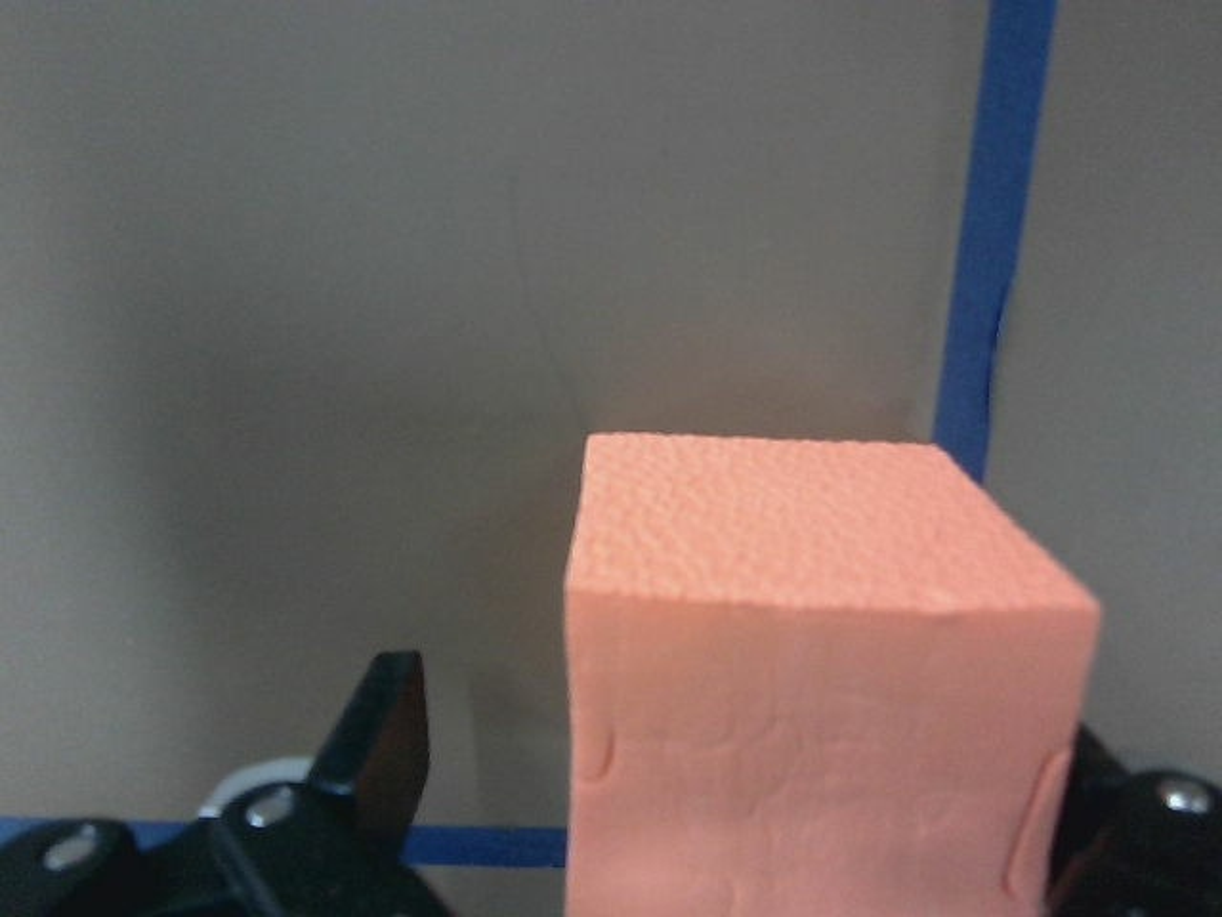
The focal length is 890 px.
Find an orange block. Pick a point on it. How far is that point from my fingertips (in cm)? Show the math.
Where the fingertips would meet: at (690, 672), depth ≈ 15.9 cm
Orange block: at (829, 660), depth ≈ 9.9 cm
Forward = object depth - fingertip depth = 9.9 - 15.9 = -6.0 cm
Right of the fingertips ≈ 1.1 cm
Down from the fingertips ≈ -1.6 cm
Distance = √(forward² + right² + down²) = √((-6.0)² + 1.1² + (-1.6)²) = 6.3 cm
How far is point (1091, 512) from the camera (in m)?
0.161
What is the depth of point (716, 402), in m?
0.156
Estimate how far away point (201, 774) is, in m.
0.182
